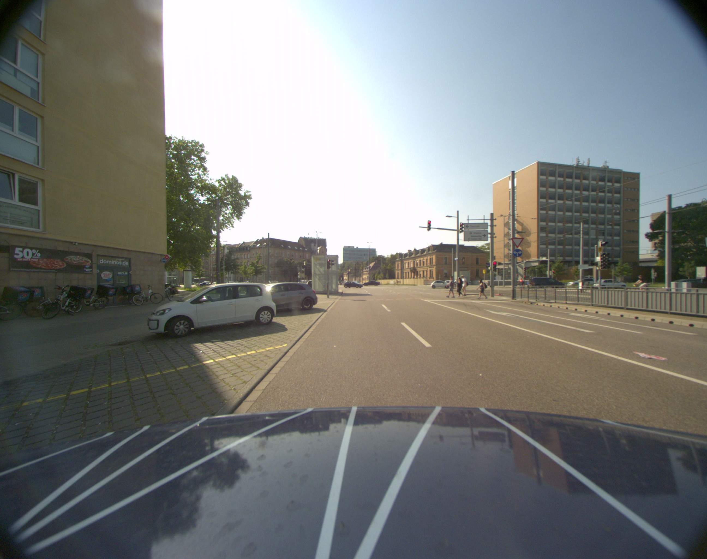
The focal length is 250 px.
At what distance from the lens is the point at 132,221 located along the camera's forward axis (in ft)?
48.3

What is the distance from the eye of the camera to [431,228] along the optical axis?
67.7 ft

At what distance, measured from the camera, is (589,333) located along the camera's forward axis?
7185 millimetres

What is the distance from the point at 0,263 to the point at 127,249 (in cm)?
526

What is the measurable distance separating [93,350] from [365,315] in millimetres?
8517

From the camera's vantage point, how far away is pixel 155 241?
16.4 m

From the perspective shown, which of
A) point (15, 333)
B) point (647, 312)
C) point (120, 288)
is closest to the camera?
point (15, 333)

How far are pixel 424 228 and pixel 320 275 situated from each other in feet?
39.3

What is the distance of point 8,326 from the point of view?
8.69m

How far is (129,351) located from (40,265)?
30.0 feet

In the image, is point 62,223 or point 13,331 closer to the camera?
point 13,331

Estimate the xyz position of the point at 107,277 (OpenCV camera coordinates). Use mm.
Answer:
(-13348, -270, 13372)

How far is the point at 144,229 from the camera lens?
613 inches

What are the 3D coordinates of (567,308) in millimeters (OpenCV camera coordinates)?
(10828, 1319, 12636)

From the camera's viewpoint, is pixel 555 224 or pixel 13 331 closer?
pixel 13 331

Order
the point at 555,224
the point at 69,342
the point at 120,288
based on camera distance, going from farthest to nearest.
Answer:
the point at 555,224 > the point at 120,288 > the point at 69,342

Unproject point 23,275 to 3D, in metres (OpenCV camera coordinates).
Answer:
(-13.29, -0.28, 9.95)

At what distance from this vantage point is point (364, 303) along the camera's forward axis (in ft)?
54.6

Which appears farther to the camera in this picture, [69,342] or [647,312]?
[647,312]

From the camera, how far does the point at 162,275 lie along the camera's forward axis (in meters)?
17.1

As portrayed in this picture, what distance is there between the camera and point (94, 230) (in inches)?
496

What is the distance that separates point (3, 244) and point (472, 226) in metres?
25.7

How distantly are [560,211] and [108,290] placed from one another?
4143 inches
